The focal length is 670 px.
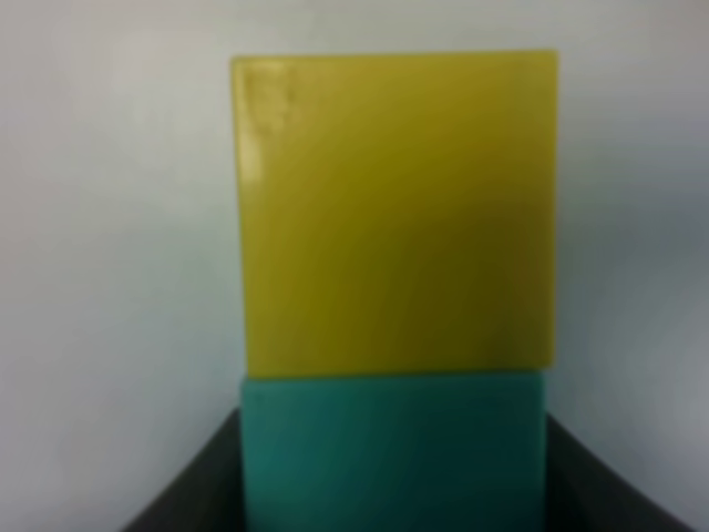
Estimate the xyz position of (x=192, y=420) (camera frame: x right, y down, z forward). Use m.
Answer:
(-0.029, 0.027, 0.123)

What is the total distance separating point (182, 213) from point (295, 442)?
0.161ft

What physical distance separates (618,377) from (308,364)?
0.067 m

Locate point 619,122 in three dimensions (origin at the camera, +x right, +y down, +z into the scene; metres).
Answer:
(0.049, -0.027, 0.122)

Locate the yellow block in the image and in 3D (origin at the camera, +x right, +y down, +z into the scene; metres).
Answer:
(393, 212), at (0.006, -0.008, 0.089)

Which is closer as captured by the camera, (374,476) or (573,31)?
(374,476)

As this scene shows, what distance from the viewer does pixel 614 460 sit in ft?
0.427

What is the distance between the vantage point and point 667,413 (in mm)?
106

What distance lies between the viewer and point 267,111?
8.7cm

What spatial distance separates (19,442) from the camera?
0.123 meters

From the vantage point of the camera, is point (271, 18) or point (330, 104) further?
point (271, 18)

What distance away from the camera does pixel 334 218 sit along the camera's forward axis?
0.293ft

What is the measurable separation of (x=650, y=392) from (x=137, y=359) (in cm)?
9.6

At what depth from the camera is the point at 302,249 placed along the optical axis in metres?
0.090

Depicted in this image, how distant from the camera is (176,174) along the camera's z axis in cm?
11.9

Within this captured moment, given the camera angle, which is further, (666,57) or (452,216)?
(666,57)

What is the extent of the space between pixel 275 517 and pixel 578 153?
0.082 m

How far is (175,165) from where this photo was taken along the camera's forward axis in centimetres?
11.9

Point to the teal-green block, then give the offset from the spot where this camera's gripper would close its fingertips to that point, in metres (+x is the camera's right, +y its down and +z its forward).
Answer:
[393, 442], offset (0.001, -0.007, -0.027)
